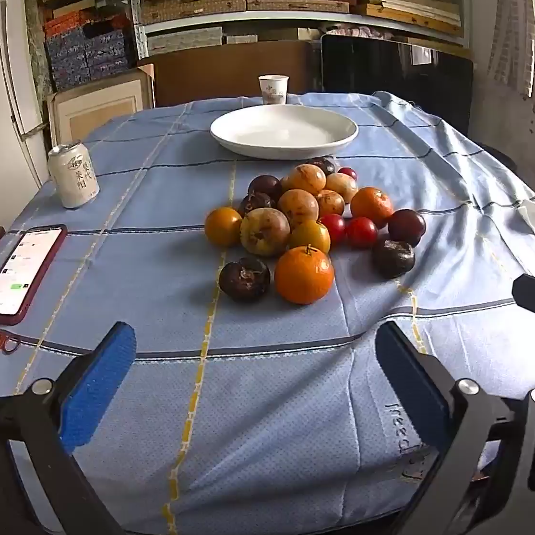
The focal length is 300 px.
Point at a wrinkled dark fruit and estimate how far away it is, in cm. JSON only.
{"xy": [244, 281], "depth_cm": 22.7}
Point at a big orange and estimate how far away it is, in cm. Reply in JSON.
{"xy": [303, 270], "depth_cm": 21.2}
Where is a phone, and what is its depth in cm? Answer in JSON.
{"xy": [15, 285], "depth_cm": 24.7}
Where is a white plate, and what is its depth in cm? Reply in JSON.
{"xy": [265, 131], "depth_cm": 53.0}
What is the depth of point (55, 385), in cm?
6.2
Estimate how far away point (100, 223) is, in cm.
34.2
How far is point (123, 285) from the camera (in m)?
0.258
